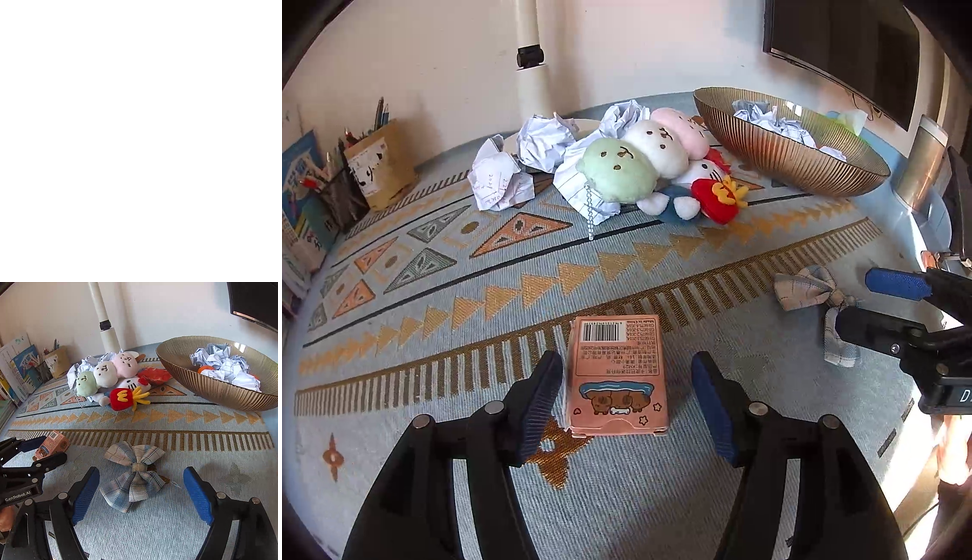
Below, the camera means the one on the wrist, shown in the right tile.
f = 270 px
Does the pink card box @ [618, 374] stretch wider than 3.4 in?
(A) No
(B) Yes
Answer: A
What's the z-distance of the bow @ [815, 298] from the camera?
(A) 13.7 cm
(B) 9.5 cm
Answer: A
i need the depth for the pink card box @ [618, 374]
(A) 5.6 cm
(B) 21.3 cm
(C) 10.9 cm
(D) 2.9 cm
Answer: C
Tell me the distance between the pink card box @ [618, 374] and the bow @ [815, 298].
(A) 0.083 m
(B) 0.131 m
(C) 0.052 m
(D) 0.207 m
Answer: B
